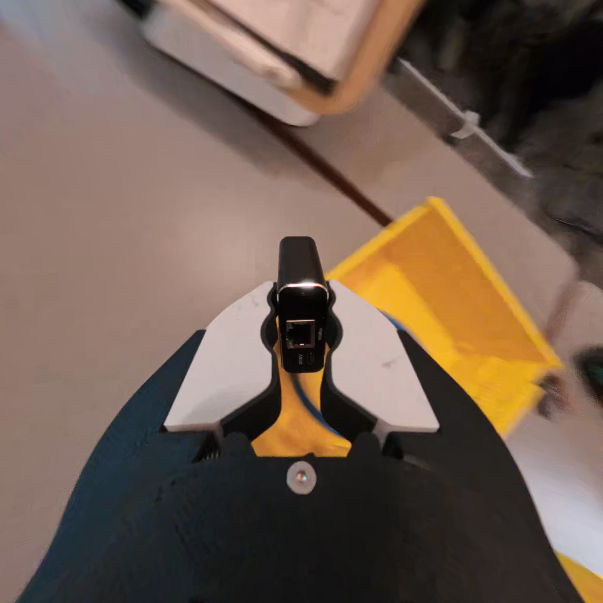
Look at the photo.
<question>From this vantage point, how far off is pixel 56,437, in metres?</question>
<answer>~0.246 metres</answer>
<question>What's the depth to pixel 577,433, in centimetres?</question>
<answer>~38.0 centimetres</answer>
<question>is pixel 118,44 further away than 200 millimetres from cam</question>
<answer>yes</answer>
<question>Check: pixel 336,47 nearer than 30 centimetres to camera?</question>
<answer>yes</answer>
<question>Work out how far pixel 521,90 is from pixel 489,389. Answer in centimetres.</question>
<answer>~180.9 centimetres</answer>
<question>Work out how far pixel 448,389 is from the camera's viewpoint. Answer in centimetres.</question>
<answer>~7.2 centimetres</answer>
